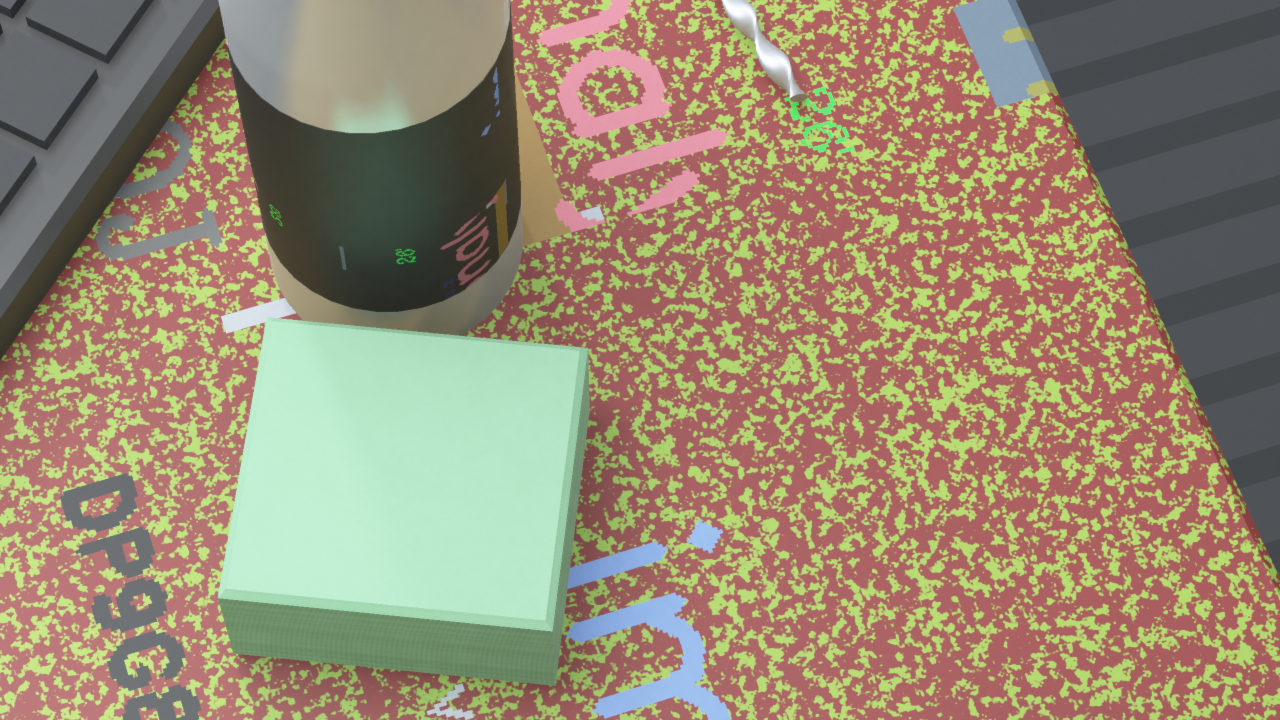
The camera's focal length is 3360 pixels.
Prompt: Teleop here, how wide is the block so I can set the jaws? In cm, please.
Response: 5.2

